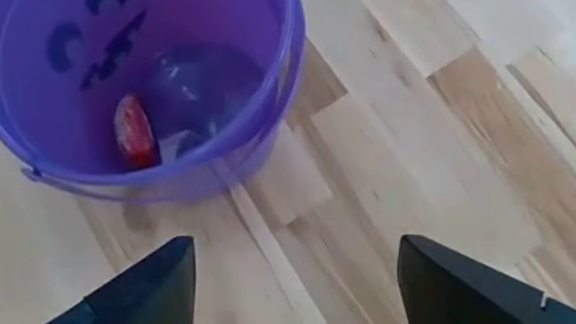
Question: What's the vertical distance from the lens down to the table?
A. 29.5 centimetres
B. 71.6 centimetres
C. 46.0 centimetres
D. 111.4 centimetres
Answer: A

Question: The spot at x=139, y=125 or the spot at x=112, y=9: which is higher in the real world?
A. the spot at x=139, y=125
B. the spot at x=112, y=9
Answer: B

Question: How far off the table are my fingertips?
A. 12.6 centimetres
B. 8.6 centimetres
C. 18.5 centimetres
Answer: C

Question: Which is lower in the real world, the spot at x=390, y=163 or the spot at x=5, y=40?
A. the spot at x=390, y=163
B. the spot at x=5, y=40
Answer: A

